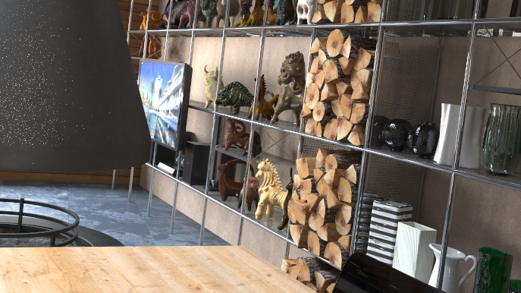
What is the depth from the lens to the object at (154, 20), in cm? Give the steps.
Edges: (141, 21), (166, 20)
True size across the view: about 23.1 cm
Size in pixels = sqrt((166 - 141)^2 + (21 - 20)^2) = 25 px
Focal length: about 670 px
Distance from the camera = focal length * true size / size in pixels = 670 * 23.1 / 25 = 619.1 cm
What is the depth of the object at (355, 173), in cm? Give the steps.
Edges: (341, 176), (397, 176)
True size across the view: about 26.9 cm
Size in pixels = 397 - 341 = 56 px
Distance from the camera = focal length * true size / size in pixels = 670 * 26.9 / 56 = 321.8 cm
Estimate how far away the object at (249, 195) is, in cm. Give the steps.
Edges: (254, 176), (238, 208)
True size across the view: about 22.7 cm
Size in pixels = sqrt((254 - 238)^2 + (208 - 176)^2) = 36 px
Distance from the camera = focal length * true size / size in pixels = 670 * 22.7 / 36 = 422.5 cm
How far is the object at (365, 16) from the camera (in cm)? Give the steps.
Edges: (340, 18), (384, 18)
True size across the view: about 21.8 cm
Size in pixels = 384 - 340 = 44 px
Distance from the camera = focal length * true size / size in pixels = 670 * 21.8 / 44 = 332.0 cm
